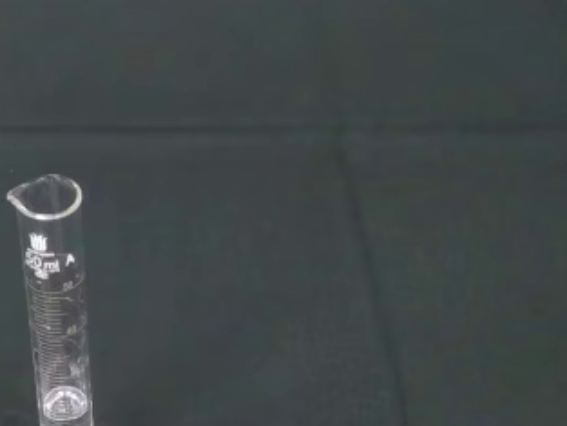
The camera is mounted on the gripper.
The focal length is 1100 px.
(1) Please compare the spot at column 243, row 57 and the spot at column 2, row 234 and say which is nearer to the camera.
Solution: the spot at column 2, row 234
(2) How much greater is the camera distance to the spot at column 408, row 77 than to the spot at column 509, row 278? No need to be exact.
Solution: ~158 mm
(3) does the spot at column 332, row 84 sit closer to the lens than the spot at column 254, row 354 does
Solution: no
(4) What's the 3D distance the spot at column 254, row 354 to the spot at column 332, row 84? No need to be exact.
Solution: ~282 mm
(5) how far away is the spot at column 509, row 278 from the spot at column 243, row 57
No need to be exact.
Solution: ~287 mm
(6) From the camera, how far is the spot at column 80, row 180? No need to be exact.
Solution: ~749 mm
